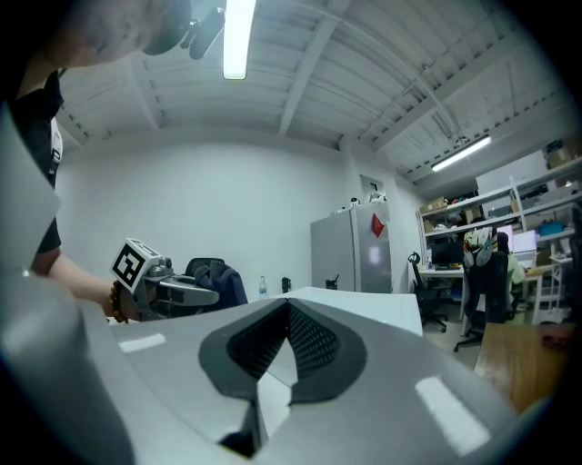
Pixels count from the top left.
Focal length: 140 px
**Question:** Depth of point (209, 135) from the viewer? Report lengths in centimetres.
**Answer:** It's about 131 cm away.

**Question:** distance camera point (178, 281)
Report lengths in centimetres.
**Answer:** 20 cm or so.

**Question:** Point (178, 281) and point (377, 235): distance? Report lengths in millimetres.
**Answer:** Estimated: 1180 mm.

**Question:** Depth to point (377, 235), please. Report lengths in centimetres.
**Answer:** It's 97 cm away.

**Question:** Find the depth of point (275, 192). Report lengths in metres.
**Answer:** The camera is 1.43 m from point (275, 192).

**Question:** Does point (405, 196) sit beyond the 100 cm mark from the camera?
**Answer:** Yes.

